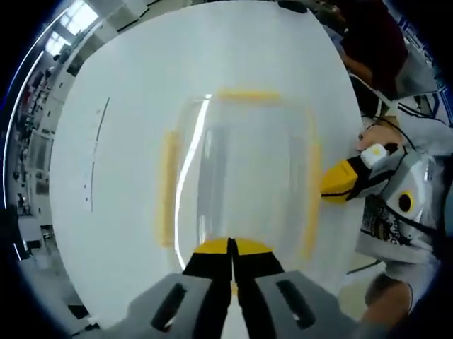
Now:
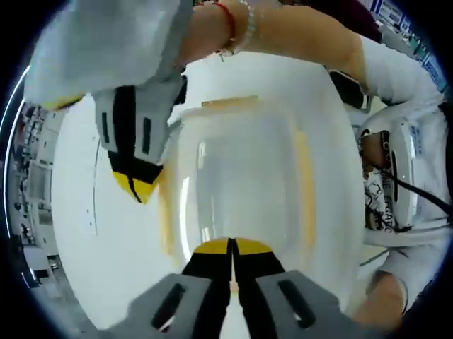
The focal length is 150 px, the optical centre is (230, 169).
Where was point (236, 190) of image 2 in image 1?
[241, 185]
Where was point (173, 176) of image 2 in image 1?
[175, 163]
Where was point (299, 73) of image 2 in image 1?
[321, 72]
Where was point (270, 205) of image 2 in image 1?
[273, 205]
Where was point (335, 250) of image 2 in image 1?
[328, 258]
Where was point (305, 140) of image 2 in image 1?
[318, 144]
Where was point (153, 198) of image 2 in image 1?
[154, 183]
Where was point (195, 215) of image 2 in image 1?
[195, 205]
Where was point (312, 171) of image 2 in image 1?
[320, 177]
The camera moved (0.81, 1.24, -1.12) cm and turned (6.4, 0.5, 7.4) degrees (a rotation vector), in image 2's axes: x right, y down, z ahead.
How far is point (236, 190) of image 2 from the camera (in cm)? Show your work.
Match in image 1: (241, 185)
Lens distortion: small
With the camera's turn undone = (241, 185) rotated by (-6.4, -0.5, -7.4) degrees = (243, 201)
Parallax in y = 201 - 190 = 11 px
Pixels from centre = 201 - 169 = 32 px
Depth = (focal length * move down - pixels from centre * move ahead) / parallax = (150 * 1.24 - 32 * (-1.12)) / 11 = (186 - (-35.84)) / 11 = 221.84 / 11 = 20.2 cm
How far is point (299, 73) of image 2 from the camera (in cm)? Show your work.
Match in image 1: (321, 72)
Lens distortion: too large to triangulate
Estimated depth ≈ 23.0 cm
